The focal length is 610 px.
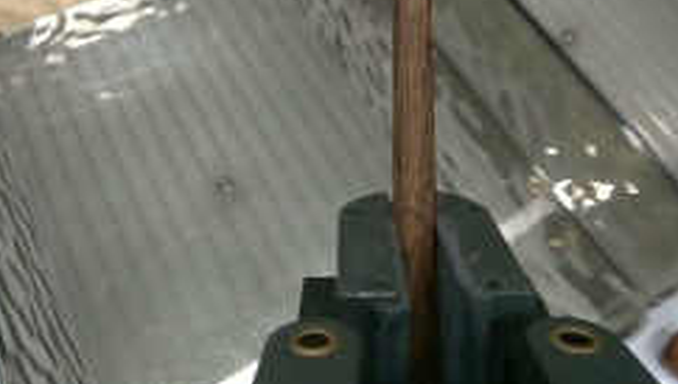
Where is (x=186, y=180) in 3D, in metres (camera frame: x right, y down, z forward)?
(-0.064, -0.005, 0.257)

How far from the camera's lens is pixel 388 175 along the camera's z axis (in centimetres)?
26.1

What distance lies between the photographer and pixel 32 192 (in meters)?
0.253

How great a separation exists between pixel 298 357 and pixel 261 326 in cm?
16.5

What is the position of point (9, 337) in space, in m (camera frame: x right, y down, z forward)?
(-0.084, 0.037, 0.156)

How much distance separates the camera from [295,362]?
6.6cm

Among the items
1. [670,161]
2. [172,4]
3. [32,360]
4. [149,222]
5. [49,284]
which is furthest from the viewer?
[172,4]

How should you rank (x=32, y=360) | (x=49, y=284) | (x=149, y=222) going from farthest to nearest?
1. (x=149, y=222)
2. (x=49, y=284)
3. (x=32, y=360)

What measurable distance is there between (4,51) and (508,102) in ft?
0.757

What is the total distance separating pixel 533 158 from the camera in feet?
0.778

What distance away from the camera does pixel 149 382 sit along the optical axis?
21.6 cm

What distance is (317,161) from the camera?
0.263 meters

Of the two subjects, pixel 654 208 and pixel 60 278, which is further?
pixel 60 278

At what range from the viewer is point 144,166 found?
0.259 m

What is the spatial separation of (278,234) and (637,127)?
0.566 ft

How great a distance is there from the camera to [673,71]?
11.56 inches

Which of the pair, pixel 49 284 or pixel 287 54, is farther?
pixel 287 54

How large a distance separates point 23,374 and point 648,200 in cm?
18.5

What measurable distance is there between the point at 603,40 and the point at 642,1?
3.9 centimetres

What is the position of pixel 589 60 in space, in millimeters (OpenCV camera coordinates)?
(124, -65, 297)

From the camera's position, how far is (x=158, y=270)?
0.778 ft

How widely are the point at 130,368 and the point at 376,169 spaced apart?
124 millimetres

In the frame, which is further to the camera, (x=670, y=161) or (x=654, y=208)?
(x=670, y=161)
